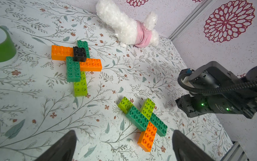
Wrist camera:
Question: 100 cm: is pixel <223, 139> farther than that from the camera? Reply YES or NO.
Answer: NO

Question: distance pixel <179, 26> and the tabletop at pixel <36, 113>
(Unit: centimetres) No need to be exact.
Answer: 91 cm

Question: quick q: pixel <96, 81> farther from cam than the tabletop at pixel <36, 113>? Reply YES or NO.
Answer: YES

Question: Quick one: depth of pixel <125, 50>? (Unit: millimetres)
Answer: 456 mm

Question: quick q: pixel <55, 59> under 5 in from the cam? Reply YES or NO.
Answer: NO

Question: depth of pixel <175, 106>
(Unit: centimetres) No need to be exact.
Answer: 45 cm

